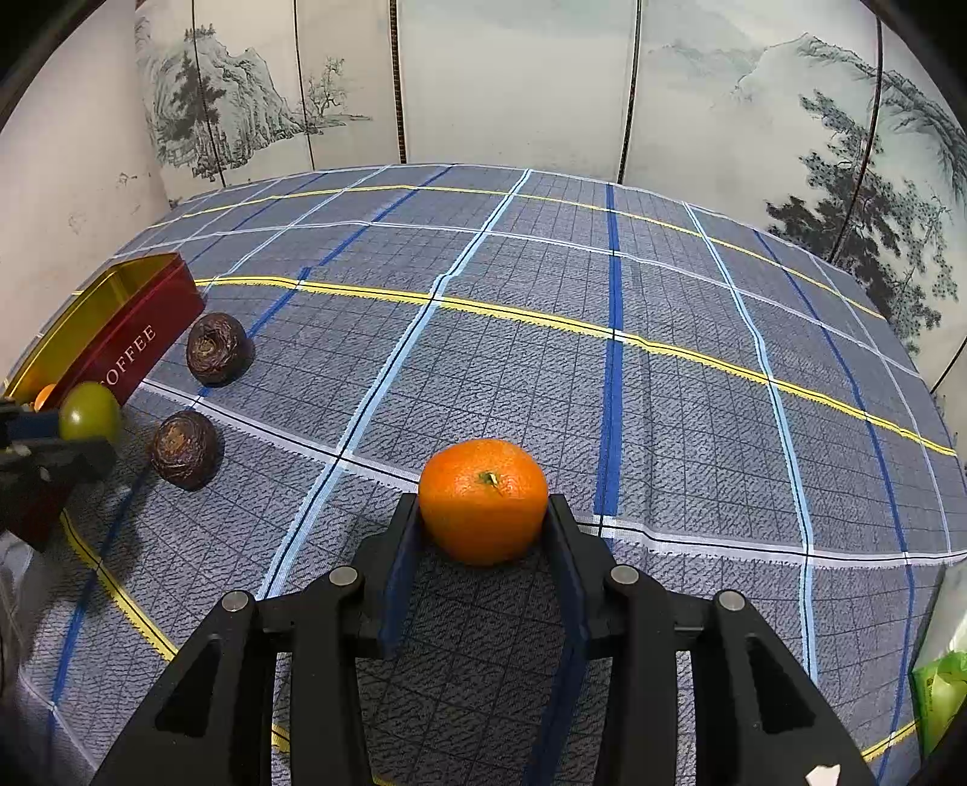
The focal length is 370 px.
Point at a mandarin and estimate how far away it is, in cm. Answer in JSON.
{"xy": [481, 492], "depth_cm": 9.9}
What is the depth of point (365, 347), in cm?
18.4
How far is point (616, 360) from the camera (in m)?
0.177
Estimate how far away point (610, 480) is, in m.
0.135
